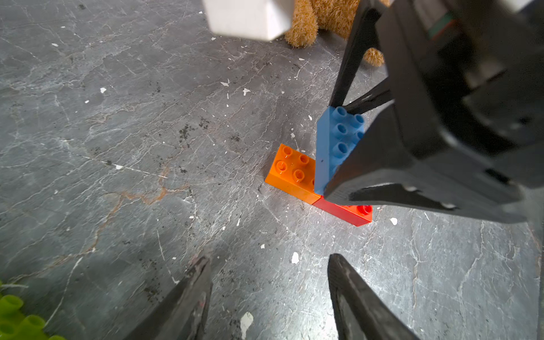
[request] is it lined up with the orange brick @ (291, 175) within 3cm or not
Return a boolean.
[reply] true
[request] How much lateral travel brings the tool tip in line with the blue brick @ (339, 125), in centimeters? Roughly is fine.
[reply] 5cm right, roughly.
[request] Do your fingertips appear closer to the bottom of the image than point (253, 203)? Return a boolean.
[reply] True.
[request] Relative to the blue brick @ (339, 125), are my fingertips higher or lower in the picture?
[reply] The fingertips are lower in the picture.
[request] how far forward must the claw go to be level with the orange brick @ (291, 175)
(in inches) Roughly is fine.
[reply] Roughly 3in.
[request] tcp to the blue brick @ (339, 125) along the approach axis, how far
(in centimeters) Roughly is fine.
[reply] 7cm more.
